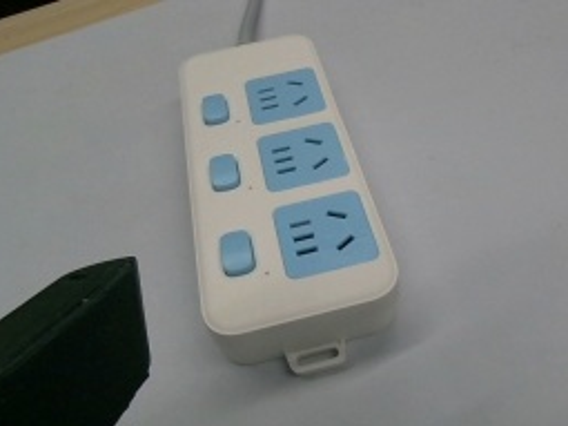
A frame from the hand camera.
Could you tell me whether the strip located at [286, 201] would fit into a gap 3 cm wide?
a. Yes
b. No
b. No
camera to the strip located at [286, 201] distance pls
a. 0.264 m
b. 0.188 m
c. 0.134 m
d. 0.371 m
b. 0.188 m
